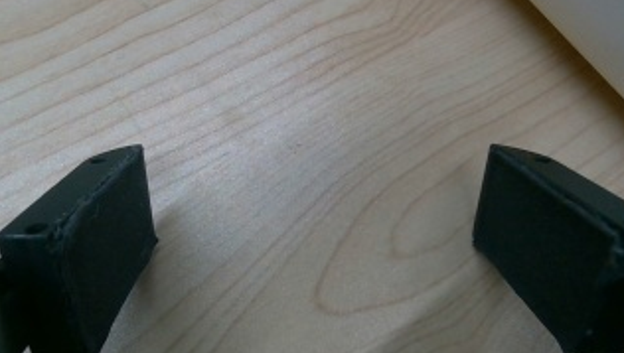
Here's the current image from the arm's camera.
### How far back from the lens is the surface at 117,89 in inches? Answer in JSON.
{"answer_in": 4.6}

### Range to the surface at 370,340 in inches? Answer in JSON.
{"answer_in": 3.7}

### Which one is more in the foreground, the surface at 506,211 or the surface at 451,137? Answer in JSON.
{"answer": "surface at 506,211"}

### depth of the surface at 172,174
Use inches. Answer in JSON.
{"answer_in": 4.3}

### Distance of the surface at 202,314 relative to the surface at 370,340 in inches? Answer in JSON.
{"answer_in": 1.5}

